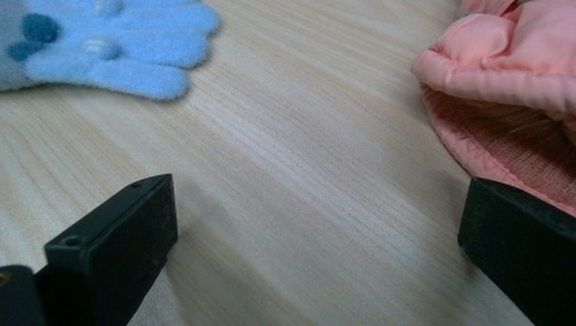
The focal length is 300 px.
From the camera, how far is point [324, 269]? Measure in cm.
It's 9.2 cm away.
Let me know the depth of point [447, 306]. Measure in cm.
It's 8.7 cm away.
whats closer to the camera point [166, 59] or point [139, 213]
Pretty sure it's point [139, 213].
